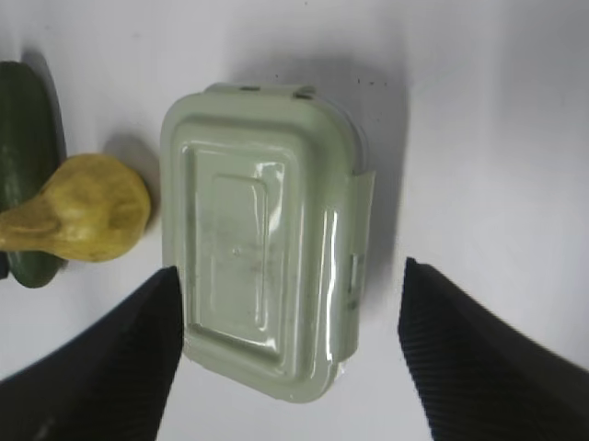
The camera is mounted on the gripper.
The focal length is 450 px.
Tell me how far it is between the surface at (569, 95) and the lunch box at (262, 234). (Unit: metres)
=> 0.136
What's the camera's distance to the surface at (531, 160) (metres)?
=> 0.192
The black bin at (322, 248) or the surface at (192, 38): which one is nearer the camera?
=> No black bin visible
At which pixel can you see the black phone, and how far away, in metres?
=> Not in frame
